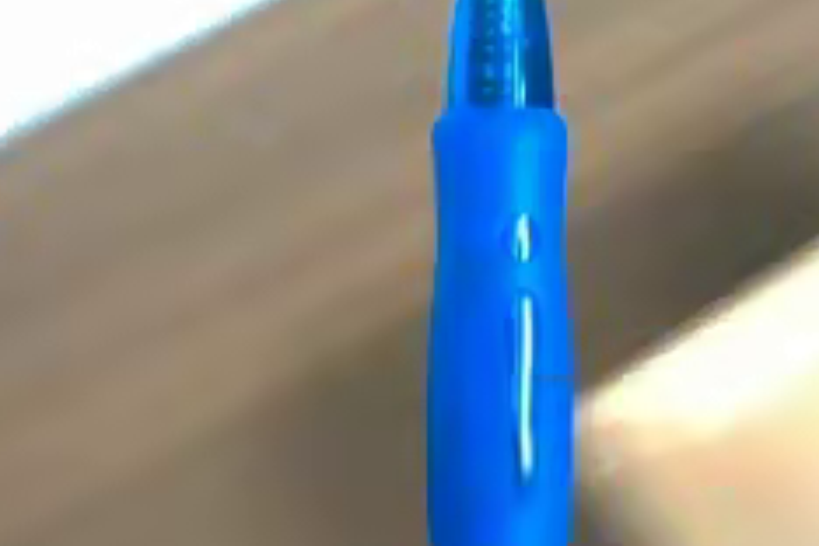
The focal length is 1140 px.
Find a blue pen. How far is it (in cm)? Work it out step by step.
Location: (498, 369)
Edges: (428, 430), (572, 430)
Span in pixels = 572 - 428 = 144 px
Actual span ≈ 1.1 cm
Distance = focal length × actual span / span in pixels = 1140 × 1.1 / 144 = 8.7 cm
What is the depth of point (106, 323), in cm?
39.6
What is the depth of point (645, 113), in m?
0.409
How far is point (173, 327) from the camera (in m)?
0.394
